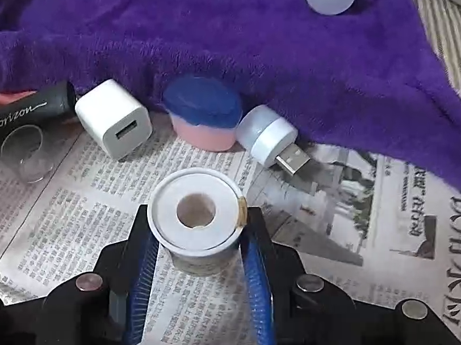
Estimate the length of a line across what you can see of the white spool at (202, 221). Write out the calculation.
Real span ≈ 2.9 cm
Opposite edges: (149, 203), (239, 235)
Span in pixels = √((239 - 149)² + (235 - 203)²) = 96 px
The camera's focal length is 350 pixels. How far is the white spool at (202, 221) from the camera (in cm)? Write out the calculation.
Distance = focal length × real span / span in pixels = 350 × 2.9 / 96 = 10.6 cm
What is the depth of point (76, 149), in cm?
18.4
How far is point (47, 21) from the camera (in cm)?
25.6
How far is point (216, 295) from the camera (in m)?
0.13
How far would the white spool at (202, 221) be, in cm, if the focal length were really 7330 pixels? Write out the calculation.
Distance = focal length × real span / span in pixels = 7330 × 2.9 / 96 = 221.4 cm
